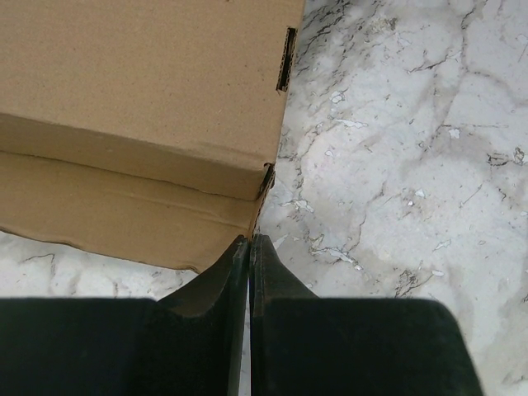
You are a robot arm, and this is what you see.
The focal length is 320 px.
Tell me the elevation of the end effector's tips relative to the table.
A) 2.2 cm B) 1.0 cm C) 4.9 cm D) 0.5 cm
A)
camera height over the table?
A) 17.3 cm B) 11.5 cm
A)
